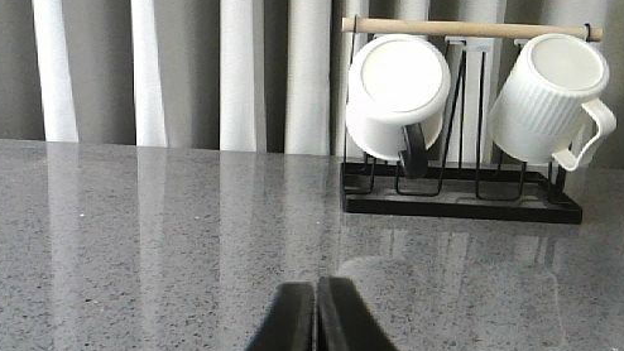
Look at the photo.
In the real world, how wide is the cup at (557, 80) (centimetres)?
9.5 centimetres.
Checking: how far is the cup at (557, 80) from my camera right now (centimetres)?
51.7 centimetres.
